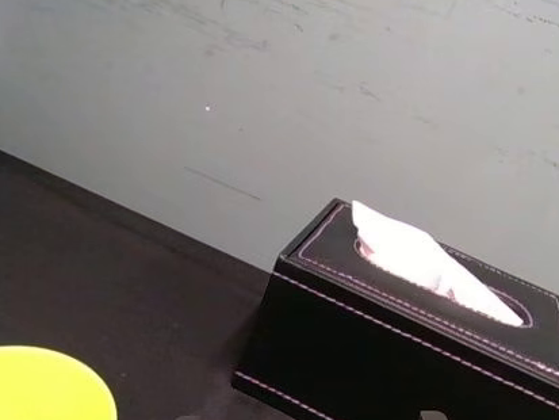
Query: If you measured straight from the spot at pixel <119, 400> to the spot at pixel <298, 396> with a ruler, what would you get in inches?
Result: Approx. 4.0 in.
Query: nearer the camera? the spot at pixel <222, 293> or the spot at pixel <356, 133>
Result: The spot at pixel <222, 293>.
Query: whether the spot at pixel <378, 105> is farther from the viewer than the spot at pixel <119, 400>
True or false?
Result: True.
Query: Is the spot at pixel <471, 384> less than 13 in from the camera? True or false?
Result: True.
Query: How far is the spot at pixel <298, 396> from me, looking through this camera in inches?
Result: Approx. 12.0 in.
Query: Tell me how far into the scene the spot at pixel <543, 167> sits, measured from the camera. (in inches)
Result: Approx. 23.8 in.
